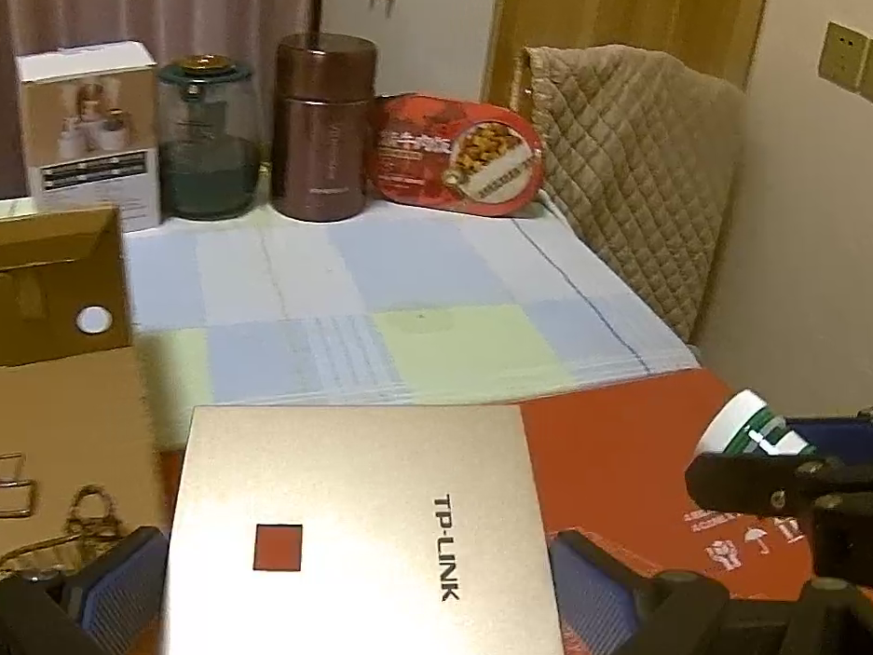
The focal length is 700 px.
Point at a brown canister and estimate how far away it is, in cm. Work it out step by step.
Position in the image: (323, 129)
Opposite edges: (272, 124), (373, 130)
Apparent span = sqrt((373 - 272)^2 + (130 - 124)^2) = 101 px
Actual span: about 10.9 cm
Depth = focal length * actual span / apparent span = 700 * 10.9 / 101 = 75.5 cm
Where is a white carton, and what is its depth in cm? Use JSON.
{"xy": [91, 133], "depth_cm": 61.6}
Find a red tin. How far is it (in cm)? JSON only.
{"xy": [459, 151], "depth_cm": 76.9}
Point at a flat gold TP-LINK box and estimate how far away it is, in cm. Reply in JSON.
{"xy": [356, 552], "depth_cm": 14.7}
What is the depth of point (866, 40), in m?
0.72
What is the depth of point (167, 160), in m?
0.69
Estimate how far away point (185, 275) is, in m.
0.65
